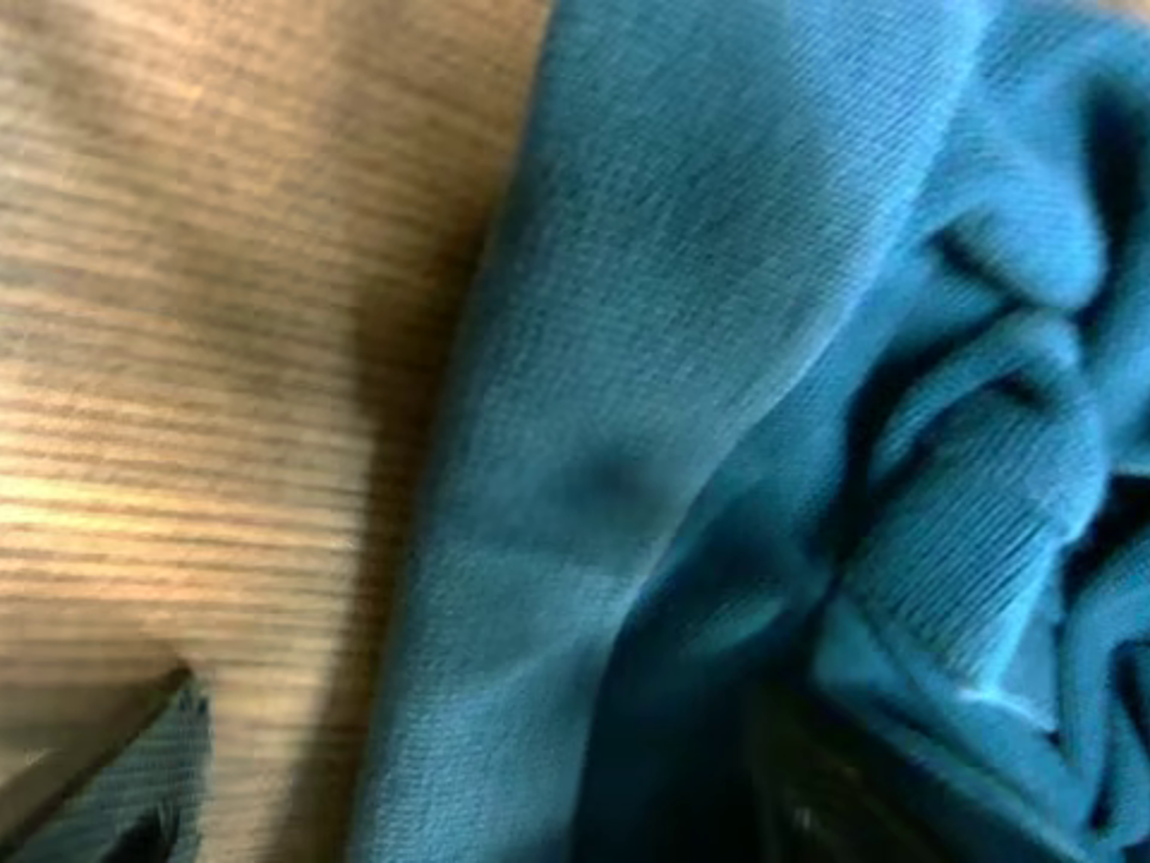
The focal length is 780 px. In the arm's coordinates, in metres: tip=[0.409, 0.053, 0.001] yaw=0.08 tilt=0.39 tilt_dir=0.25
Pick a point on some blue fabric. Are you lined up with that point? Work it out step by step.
Blue fabric: at (844, 432)
Where the gripper would land: (477, 707)
Error right in the image ≈ 0.054 m
Error up in the image ≈ 0.029 m
Image right, in the arm's axes = (cos(yaw), sin(yaw)) = (cos(0.08), sin(0.08)) = (0.997, 0.080)
Image up, in the arm's axes = (-sin(yaw), cos(yaw)) = (-0.080, 0.997)
Move = error right × image right + error up × image up = 0.054 × (0.997, 0.080) + 0.029 × (-0.080, 0.997) = (0.052, 0.033) m
New position = tip + move = (0.409, 0.053) + (0.052, 0.033) = (0.461, 0.086) m
Length of the move = √(0.052² + 0.033²) = 0.062 m
Lined up (within 0.02 m)? 0.062 ≥ 0.02, so no
